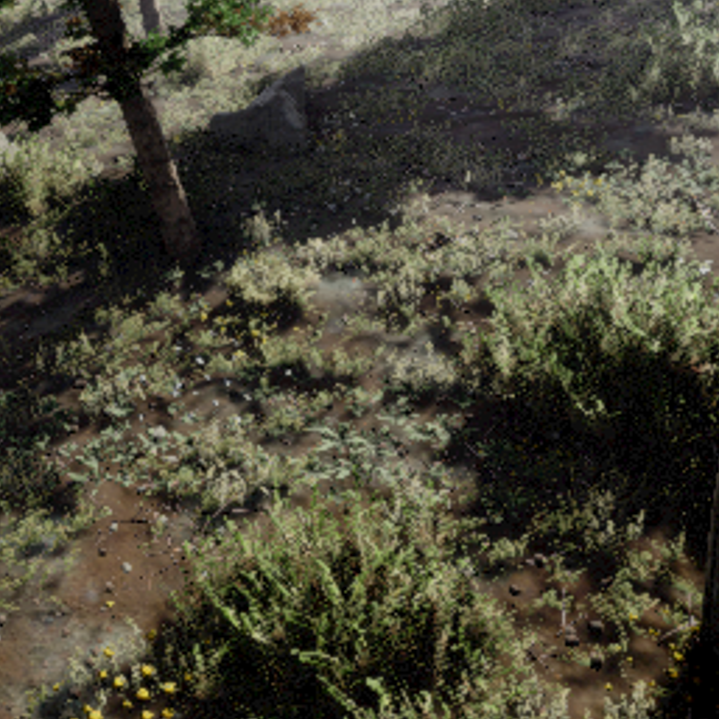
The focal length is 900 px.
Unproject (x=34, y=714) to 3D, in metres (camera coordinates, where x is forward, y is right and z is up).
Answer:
(4.51, -1.67, -1.81)

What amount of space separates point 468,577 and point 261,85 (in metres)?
10.4

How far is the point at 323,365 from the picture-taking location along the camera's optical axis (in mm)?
6916

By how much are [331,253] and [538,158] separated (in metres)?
3.19

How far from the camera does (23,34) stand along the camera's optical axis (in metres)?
19.3

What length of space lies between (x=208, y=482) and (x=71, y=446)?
3.66 ft

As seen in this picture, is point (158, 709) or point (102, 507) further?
point (102, 507)

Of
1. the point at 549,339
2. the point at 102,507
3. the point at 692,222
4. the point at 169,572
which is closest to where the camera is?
the point at 169,572

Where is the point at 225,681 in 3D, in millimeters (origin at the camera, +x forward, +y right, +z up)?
(4790, -728, -1679)

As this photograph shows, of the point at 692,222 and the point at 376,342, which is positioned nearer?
the point at 376,342

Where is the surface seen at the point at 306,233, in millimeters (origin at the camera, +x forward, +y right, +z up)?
(8689, -543, 1236)

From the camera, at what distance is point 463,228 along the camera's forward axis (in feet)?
27.8

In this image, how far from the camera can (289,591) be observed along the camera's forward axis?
4.88 metres

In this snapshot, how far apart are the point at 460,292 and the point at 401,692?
3.57 meters

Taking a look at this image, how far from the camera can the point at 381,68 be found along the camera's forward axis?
13.6 m

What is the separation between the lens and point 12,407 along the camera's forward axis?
259 inches

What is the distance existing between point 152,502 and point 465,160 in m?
5.47

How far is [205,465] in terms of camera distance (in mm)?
5946

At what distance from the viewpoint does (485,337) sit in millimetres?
7105

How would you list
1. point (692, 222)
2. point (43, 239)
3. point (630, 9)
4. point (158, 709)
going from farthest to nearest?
1. point (630, 9)
2. point (43, 239)
3. point (692, 222)
4. point (158, 709)

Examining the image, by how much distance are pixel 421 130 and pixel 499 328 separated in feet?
17.3

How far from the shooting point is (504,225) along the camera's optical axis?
27.9ft

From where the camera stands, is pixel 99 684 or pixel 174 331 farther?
pixel 174 331
